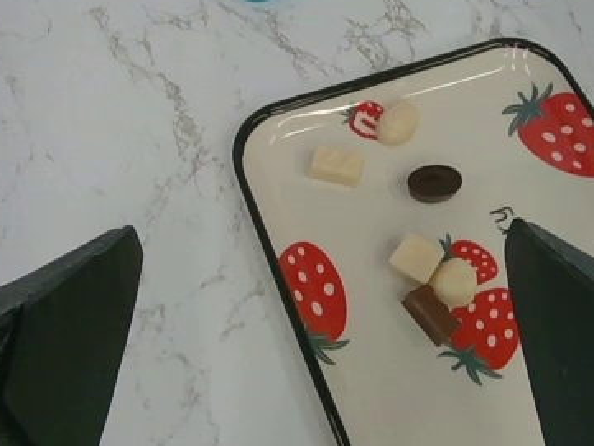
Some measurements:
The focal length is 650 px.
Query: Which way should the camera pan to push the dark round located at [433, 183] out of the frame as quickly as possible: left or right?
Result: Left
Query: From which side should air be blown at the dark round to move it away from the photo's middle, left or right?
Result: Left
